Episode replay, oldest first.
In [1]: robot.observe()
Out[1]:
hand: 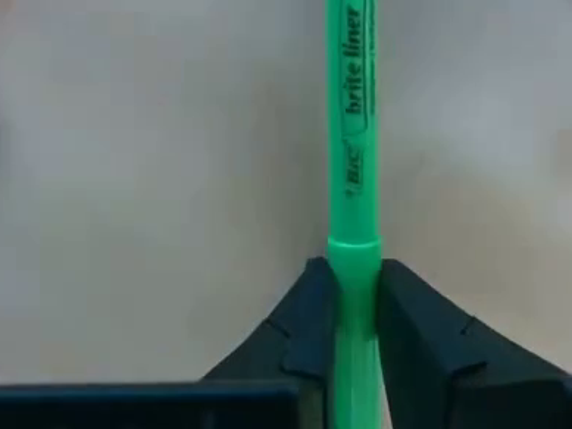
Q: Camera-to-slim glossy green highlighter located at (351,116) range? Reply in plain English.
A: Somewhere near 93 millimetres.
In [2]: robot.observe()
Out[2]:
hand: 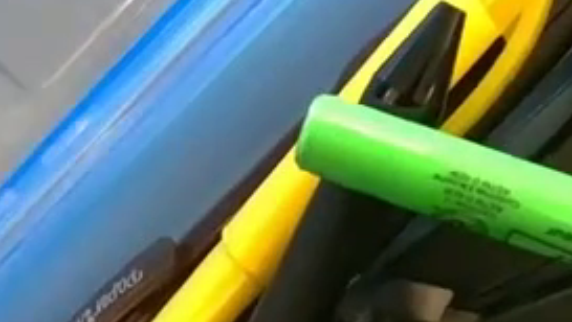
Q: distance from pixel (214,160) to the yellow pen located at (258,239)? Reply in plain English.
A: About 28 millimetres apart.
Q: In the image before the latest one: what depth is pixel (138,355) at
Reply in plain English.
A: 117 millimetres, roughly.
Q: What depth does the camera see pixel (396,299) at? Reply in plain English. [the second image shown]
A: It's 100 millimetres away.
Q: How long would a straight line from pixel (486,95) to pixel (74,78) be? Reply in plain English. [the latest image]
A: I get 77 millimetres.
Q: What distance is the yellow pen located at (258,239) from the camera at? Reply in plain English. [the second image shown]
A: 98 millimetres, roughly.
